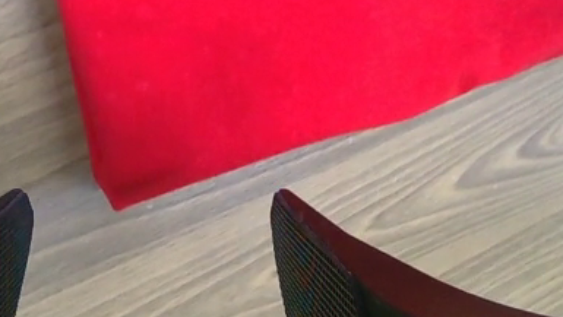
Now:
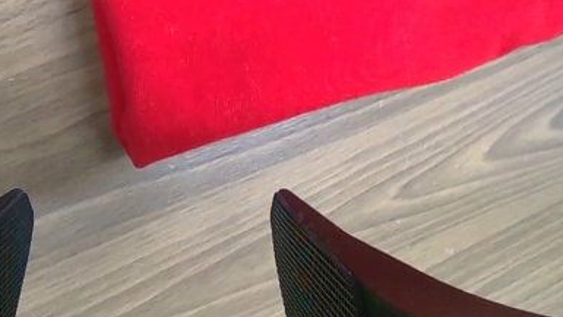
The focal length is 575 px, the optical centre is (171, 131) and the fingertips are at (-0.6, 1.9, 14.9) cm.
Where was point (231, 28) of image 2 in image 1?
[200, 81]
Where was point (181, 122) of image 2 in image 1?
[155, 166]
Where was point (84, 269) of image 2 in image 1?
[69, 304]
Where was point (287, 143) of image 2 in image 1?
[261, 180]
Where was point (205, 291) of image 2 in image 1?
out of view
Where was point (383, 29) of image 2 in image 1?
[345, 76]
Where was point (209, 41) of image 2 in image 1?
[179, 93]
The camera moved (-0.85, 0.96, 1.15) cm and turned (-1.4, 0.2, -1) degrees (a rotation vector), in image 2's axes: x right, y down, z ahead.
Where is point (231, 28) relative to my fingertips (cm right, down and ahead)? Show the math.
Same point in image 1: (200, 81)
Lens distortion: small
Corrected for the turn = (200, 81) rotated by (1.4, -0.2, 1) degrees = (199, 67)
Parallax in y = 67 - 28 = 39 px
Pixels from centre = 67 - 131 = -64 px
Depth = (focal length * move down - pixels from centre * move ahead) / parallax = (575 * 0.96 - (-64) * 1.15) / 39 = (552 - (-73.6)) / 39 = 625.6 / 39 = 16.0 cm
Right of the camera = (x - centre x) * depth / focal length = (231 - 171) * 16.0 / 575 = 1.7 cm
Down from the camera = (y - centre y) * depth / focal length = (28 - 131) * 16.0 / 575 = -2.9 cm
Offset = (right, down, depth) - fingertips = (1.7, -2.9, 16.0) - (-0.6, 1.9, 14.9) = (2.3, -4.8, 1.1) cm
Between the fingers? no
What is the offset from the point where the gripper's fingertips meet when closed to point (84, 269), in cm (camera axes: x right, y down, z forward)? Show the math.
Same point in image 1: (69, 304)
Lens distortion: small
Corrected for the turn = (69, 304) rotated by (1.4, -0.2, 1) degrees = (65, 287)
Parallax in x = 65 - 84 = -19 px
Pixels from centre = 65 - 171 = -106 px
Depth = (focal length * move right - pixels from centre * move ahead) / parallax = (575 * (-0.85) - (-106) * 1.15) / (-19) = (-488.75 - (-121.9)) / (-19) = -366.85 / (-19) = 19.3 cm
Right of the camera = (x - centre x) * depth / focal length = (84 - 171) * 19.3 / 575 = -2.9 cm
Down from the camera = (y - centre y) * depth / focal length = (269 - 131) * 19.3 / 575 = 4.6 cm
Offset = (right, down, depth) - fingertips = (-2.9, 4.6, 19.3) - (-0.6, 1.9, 14.9) = (-2.3, 2.7, 4.4) cm
Between the fingers? no
